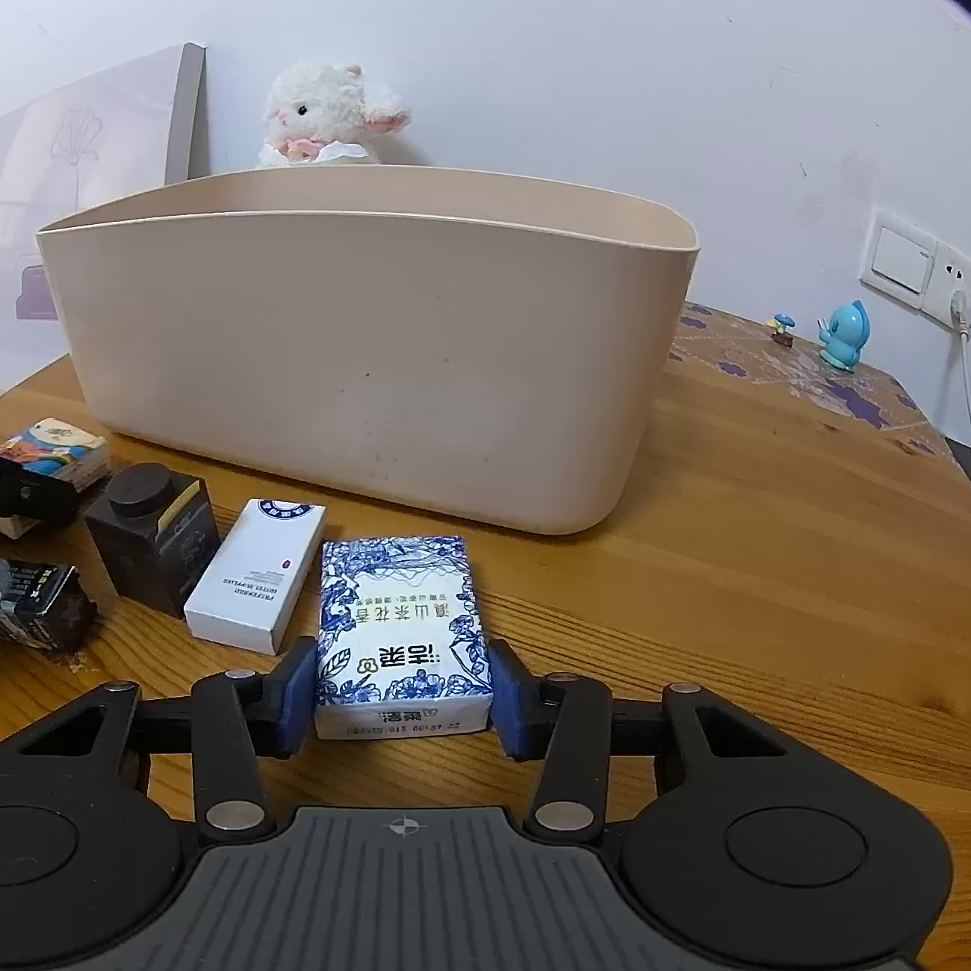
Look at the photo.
In the camera's image, would moving the dark square bottle @ column 154, row 538 straight to the left head it toward the blue-and-white floral tissue pack?
no

Seen from the camera, in which direction would pushing the blue figurine sideways never bring it nearer to the blue-and-white floral tissue pack: right or left?
right

If the arm picks up objects in order from the left of the image to the right, which does it grab first, the blue figurine or the dark square bottle @ column 154, row 538?
the dark square bottle

If the photo were rotated 90 degrees clockwise, which would be further right: the blue figurine or the blue-and-white floral tissue pack?
the blue figurine

To set a sponge in the same half of the image as the small dark packet @ column 22, row 601, should the robot put it in the right or left half?
left

Would the small dark packet @ column 22, row 601 need a longer hook than the blue figurine to pull it in to the camera?
no

